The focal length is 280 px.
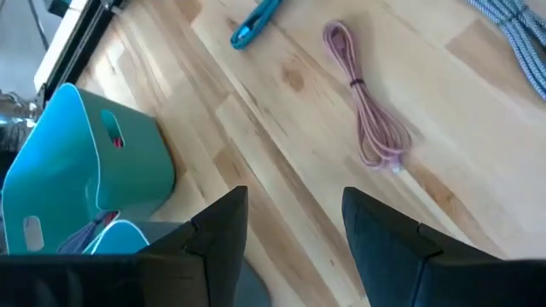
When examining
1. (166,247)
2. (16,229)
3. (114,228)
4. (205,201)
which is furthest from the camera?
(16,229)

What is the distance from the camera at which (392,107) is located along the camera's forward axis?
0.260m

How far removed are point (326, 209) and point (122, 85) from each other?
0.440 meters

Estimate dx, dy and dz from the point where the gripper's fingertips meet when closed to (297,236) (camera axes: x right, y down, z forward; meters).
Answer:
(0.014, 0.068, 0.190)

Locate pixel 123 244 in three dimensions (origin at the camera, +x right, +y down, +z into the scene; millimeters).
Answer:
(-168, 98, 304)

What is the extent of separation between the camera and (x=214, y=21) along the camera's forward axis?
1.291 feet

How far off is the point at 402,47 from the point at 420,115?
6.8 centimetres

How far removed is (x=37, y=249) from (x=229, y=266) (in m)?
0.521

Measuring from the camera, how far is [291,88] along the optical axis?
12.54 inches

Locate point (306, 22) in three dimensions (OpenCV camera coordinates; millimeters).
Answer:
(36, -153, 315)

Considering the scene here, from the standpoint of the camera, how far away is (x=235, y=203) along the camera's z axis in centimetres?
8.7

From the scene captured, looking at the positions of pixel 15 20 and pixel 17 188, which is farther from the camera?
pixel 15 20

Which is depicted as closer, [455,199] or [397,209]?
[455,199]

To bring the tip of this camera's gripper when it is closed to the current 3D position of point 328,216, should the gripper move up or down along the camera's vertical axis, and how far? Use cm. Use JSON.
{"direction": "down", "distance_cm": 4.2}

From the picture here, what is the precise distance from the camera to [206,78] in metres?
0.392

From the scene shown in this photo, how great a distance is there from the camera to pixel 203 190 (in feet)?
1.240

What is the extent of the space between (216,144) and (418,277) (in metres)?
0.333

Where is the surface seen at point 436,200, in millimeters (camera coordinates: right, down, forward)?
(138, 38, 235)

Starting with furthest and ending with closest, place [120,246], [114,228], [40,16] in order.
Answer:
[40,16]
[120,246]
[114,228]

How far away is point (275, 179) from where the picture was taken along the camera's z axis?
0.320 metres

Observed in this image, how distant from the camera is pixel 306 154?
302 millimetres

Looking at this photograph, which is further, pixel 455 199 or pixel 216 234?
pixel 455 199

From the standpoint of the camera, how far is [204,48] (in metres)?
0.400

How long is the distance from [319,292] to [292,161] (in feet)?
0.457

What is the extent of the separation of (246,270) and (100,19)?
55.3 cm

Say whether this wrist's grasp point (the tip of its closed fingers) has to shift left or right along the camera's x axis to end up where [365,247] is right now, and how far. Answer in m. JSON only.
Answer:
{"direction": "right", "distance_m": 0.018}

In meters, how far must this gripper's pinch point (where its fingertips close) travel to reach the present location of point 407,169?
0.177
